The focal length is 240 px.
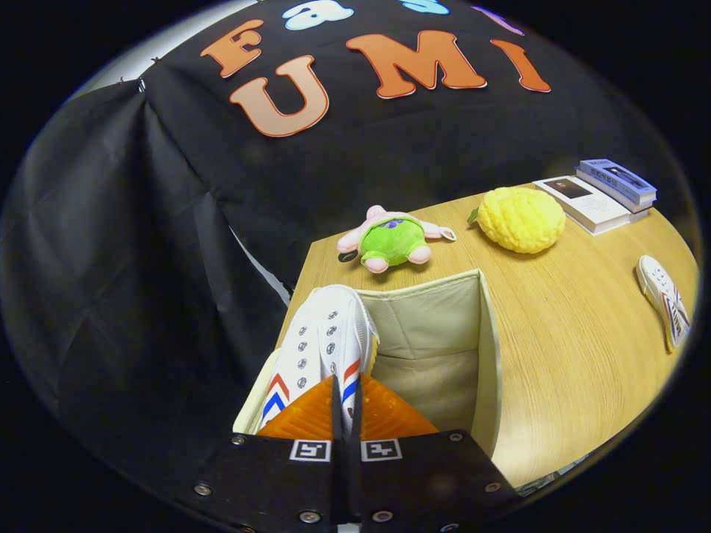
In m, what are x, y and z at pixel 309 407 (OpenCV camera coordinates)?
(-0.021, 0.077, 0.096)

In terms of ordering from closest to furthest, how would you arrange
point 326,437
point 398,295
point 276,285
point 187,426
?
point 326,437
point 398,295
point 187,426
point 276,285

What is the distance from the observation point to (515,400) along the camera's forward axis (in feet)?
0.688

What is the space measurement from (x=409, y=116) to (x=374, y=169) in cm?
22.3

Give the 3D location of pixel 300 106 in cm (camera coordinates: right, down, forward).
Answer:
(-15.6, -54.6, 55.7)

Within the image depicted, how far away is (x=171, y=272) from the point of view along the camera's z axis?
0.616 meters

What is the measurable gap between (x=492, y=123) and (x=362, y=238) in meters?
0.589

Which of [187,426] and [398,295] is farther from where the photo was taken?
[187,426]

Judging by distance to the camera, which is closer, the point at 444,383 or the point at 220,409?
the point at 444,383

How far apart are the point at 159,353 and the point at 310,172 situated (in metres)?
0.781

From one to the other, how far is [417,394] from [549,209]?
1.340 feet

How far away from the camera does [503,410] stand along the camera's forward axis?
20.6 cm

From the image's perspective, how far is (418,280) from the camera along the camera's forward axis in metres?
0.453

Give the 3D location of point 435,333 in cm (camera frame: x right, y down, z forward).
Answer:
(9.3, 8.8, 26.1)

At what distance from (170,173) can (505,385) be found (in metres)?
1.057

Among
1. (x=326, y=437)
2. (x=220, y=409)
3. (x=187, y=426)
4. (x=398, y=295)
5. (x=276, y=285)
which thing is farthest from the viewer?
(x=276, y=285)

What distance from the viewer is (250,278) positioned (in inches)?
34.59

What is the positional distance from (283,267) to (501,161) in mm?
915

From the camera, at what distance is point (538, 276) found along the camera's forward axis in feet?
1.105

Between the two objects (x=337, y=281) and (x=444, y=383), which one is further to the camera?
(x=337, y=281)

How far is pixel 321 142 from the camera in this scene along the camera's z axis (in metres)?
0.632

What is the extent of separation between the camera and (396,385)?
0.932 feet

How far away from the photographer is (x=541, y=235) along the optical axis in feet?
1.048
